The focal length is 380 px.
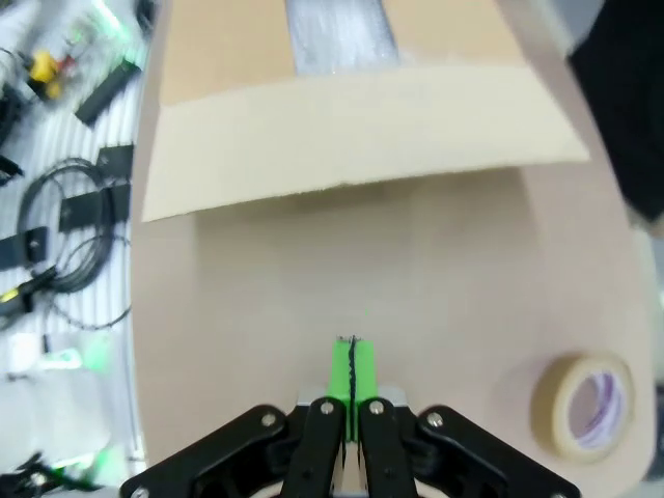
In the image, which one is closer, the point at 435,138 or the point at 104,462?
the point at 435,138

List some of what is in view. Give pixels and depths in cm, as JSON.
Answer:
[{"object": "brown tape roll", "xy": [586, 406], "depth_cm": 32.7}]

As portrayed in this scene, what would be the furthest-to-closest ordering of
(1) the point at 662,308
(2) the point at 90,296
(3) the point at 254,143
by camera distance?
1. (1) the point at 662,308
2. (2) the point at 90,296
3. (3) the point at 254,143

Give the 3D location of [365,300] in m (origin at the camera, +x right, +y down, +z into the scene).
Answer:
(0.027, 0.041, 0.362)

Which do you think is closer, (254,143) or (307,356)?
(254,143)

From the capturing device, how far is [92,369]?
0.477 metres

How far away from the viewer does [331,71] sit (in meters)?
0.296

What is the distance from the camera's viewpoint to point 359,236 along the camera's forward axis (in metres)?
0.376

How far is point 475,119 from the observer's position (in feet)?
0.866

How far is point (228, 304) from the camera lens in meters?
0.362

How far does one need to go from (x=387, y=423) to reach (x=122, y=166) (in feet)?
2.016

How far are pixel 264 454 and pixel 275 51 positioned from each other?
12.61 inches

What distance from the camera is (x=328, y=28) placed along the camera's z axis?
0.310m

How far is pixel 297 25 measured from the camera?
31.1 cm

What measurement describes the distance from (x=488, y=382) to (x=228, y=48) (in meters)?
0.408

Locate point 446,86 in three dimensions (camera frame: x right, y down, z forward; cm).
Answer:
(9.1, -14.3, 28.5)

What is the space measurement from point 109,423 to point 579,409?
2.005ft

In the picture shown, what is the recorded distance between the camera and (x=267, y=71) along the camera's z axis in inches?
11.67
